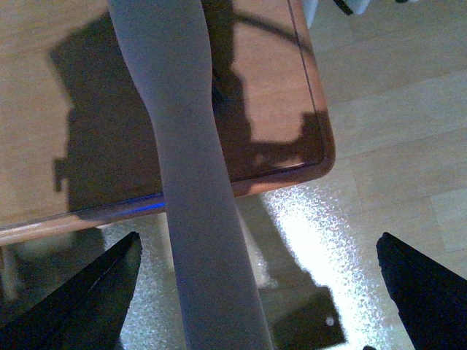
How far across, left or right, is the point at pixel <198, 189> from the jaws? Report lengths in inches. Answer: 0.8 inches left
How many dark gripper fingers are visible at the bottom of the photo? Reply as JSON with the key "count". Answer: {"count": 2}
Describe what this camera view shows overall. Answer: A long grey strip runs from the top of the view to the bottom, in front of a reddish-brown surface with a rounded corner. Below and to the right is a lighter, shiny floor with lines across it. Dark gripper fingers show at the lower edges.
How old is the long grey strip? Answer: The photo can't tell.
